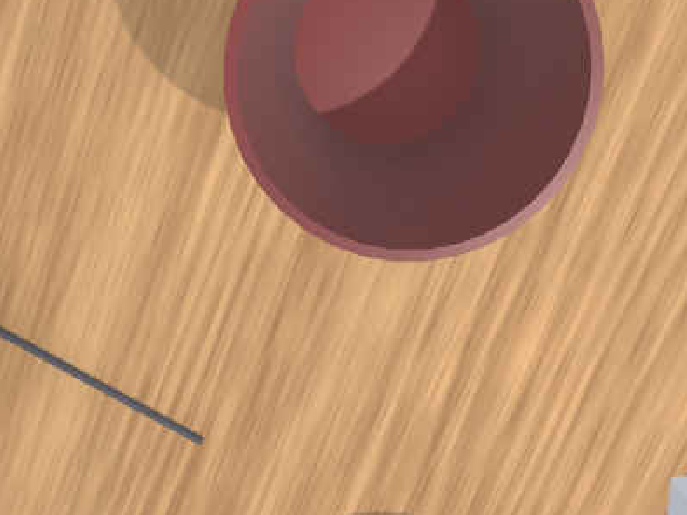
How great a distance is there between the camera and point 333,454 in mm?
352

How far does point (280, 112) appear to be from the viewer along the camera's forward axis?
279mm

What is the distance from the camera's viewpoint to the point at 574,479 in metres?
0.359

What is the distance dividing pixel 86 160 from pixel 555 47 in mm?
150

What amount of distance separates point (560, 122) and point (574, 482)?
6.18 inches

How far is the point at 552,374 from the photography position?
0.348 meters

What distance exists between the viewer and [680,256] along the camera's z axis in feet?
1.108

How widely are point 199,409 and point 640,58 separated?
0.184 metres

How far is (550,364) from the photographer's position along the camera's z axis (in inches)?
13.64

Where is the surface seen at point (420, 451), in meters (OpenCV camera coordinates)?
(0.026, 0.067, 0.353)

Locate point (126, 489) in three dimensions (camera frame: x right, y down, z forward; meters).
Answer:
(-0.075, 0.080, 0.352)

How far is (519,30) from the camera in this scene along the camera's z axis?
0.913 feet

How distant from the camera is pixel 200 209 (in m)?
0.325

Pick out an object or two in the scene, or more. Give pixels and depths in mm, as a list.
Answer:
- cup (413,68): 312 mm
